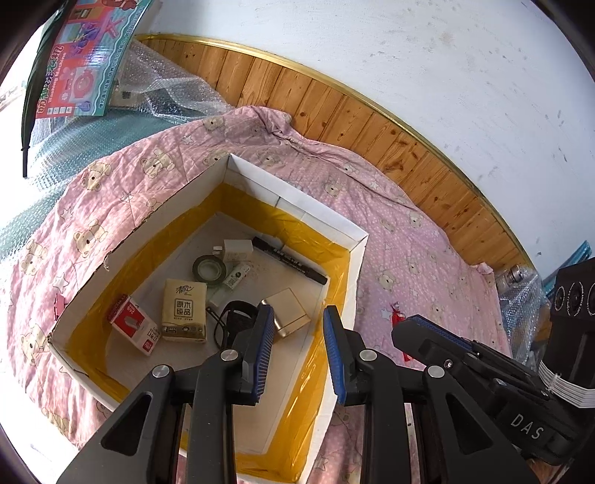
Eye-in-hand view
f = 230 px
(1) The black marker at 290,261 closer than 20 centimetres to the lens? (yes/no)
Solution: No
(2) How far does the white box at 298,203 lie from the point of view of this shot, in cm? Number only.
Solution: 30.2
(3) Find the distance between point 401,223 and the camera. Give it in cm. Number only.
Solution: 60.5
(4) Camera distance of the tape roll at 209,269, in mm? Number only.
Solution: 303
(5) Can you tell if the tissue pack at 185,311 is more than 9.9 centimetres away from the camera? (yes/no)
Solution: Yes
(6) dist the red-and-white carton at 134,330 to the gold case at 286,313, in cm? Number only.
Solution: 18.0
